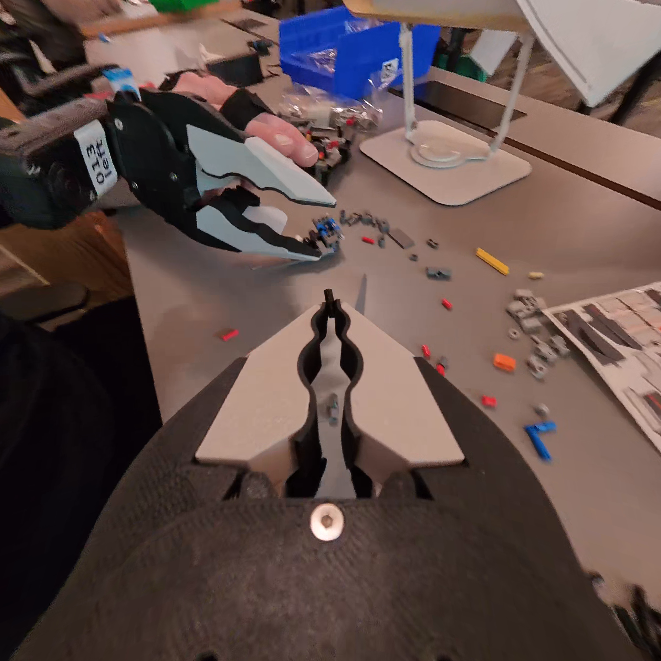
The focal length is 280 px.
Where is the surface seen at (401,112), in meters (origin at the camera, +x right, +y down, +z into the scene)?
(0.137, -0.422, 0.538)

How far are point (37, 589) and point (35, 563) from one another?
2.5 cm

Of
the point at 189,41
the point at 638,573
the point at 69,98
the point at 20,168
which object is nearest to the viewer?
the point at 20,168

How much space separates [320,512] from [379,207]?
0.386 m

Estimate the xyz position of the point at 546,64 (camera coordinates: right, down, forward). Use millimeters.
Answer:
(2129, -2625, 2734)

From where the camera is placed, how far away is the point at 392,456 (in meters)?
0.065

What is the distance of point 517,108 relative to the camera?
51.0cm

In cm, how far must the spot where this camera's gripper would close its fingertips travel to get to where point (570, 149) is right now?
52.1

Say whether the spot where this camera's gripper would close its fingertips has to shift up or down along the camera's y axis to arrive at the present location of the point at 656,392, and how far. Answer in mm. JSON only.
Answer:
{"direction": "down", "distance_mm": 62}

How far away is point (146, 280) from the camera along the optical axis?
0.327 metres

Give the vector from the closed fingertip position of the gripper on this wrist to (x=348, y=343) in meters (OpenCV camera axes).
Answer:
(0.006, 0.020, -0.051)

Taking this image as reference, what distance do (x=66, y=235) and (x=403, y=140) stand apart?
75.6 centimetres

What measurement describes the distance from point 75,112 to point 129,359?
312 millimetres

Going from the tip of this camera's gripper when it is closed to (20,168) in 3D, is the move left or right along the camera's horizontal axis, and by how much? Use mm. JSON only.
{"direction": "left", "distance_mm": 152}

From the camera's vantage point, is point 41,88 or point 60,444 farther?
point 41,88

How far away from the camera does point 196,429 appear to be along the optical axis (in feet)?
0.229

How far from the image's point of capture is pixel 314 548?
46 millimetres

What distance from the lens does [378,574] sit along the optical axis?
0.043m

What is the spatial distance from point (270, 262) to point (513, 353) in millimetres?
267

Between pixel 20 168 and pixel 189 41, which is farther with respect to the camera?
pixel 189 41

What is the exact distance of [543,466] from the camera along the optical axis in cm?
19.2

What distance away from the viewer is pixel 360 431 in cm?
7.0

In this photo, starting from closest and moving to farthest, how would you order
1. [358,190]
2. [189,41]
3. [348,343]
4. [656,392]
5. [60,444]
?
1. [348,343]
2. [656,392]
3. [60,444]
4. [358,190]
5. [189,41]

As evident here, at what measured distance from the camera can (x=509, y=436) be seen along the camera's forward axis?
205mm

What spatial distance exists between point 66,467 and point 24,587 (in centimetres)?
9.2

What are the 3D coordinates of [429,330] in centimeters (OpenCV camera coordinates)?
(9.3, 0.0, 26.1)
